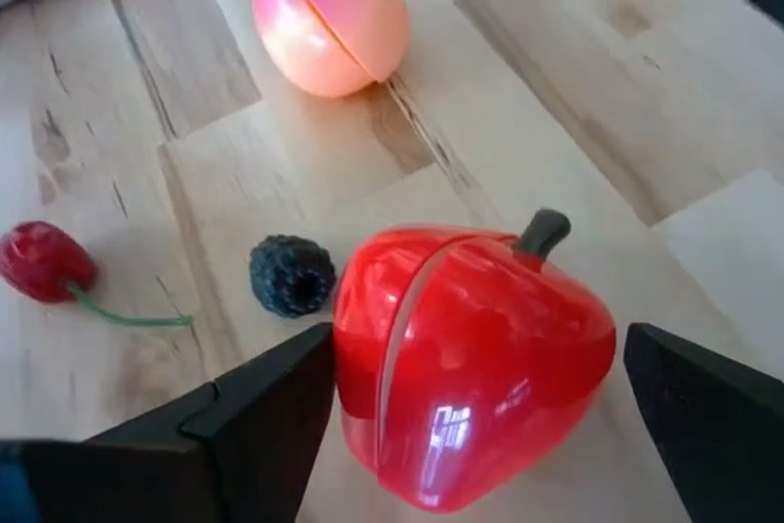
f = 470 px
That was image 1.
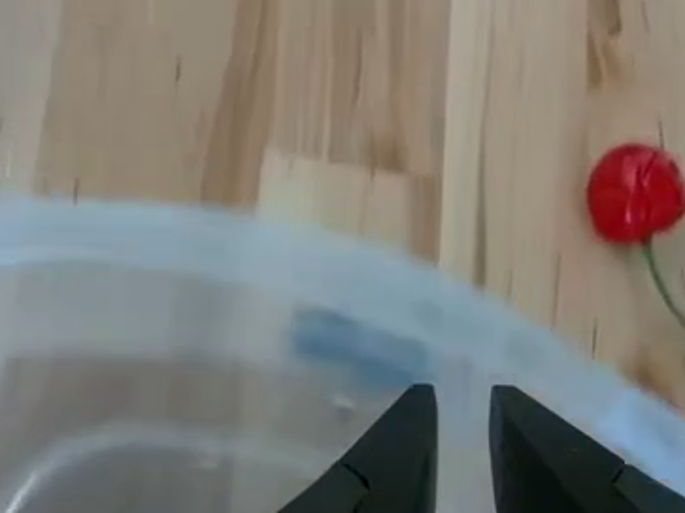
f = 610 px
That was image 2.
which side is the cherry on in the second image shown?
Right.
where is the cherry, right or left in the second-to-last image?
Left.
